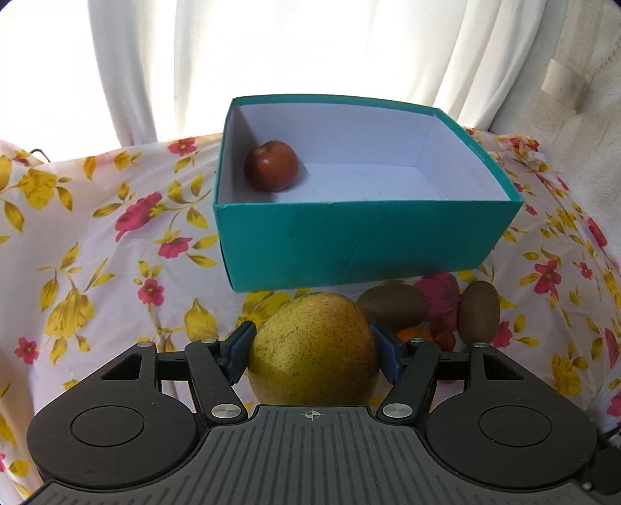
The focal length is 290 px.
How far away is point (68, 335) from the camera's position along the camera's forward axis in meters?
0.213

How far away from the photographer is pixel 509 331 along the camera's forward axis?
26.2 centimetres

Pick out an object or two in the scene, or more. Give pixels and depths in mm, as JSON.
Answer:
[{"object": "teal cardboard box", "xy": [369, 241], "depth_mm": 234}, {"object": "speckled yellow-green pear", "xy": [314, 350], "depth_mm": 101}, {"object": "smooth dark-red apple", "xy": [271, 166], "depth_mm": 332}]

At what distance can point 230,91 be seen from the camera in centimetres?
38.4

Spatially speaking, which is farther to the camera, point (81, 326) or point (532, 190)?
point (532, 190)

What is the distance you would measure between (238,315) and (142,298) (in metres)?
0.101

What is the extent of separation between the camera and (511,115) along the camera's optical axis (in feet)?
1.775

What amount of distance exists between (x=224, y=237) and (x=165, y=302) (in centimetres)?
10.5

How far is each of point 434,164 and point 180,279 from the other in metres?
0.368

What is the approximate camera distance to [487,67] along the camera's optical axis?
0.457 m

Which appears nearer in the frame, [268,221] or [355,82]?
[268,221]

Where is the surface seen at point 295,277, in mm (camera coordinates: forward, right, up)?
(261, -15, -18)

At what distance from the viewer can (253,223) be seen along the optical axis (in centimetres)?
20.0

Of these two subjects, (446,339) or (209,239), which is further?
(209,239)

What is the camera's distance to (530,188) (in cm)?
46.1

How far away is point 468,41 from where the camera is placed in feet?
1.241

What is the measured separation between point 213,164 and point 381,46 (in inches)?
13.42

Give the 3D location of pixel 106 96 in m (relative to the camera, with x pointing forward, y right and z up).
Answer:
(0.291, -0.294, 0.230)
